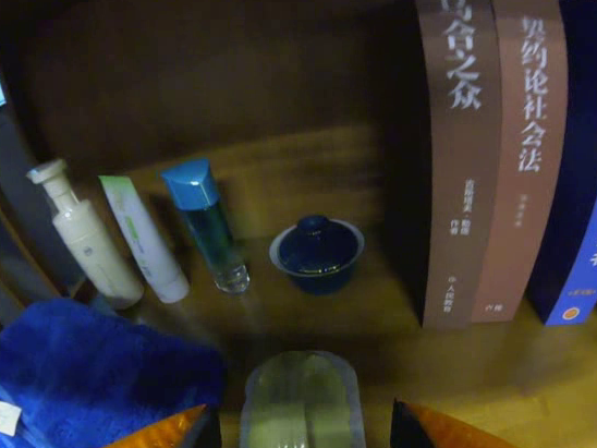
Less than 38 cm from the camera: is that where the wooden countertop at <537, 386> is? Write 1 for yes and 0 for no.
1
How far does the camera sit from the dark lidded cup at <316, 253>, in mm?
273 mm
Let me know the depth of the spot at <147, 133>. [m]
0.326 m
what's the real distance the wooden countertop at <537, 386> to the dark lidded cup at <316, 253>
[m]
0.201 m
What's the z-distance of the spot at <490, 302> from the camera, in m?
0.224 m
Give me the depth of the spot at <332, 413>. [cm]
16.8 cm
